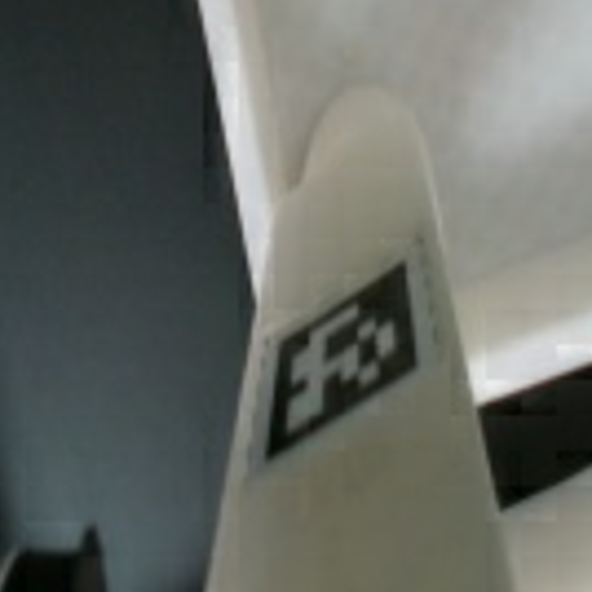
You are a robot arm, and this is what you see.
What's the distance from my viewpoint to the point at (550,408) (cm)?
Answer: about 18.3 centimeters
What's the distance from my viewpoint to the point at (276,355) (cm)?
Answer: about 10.8 centimeters
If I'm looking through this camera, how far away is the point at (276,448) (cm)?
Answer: about 9.1 centimeters
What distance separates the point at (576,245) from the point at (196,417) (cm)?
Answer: about 10.4 centimeters
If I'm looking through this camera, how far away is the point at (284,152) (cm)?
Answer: about 17.6 centimeters
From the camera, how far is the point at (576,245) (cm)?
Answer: about 17.2 centimeters
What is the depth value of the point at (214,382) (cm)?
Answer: about 19.2 centimeters
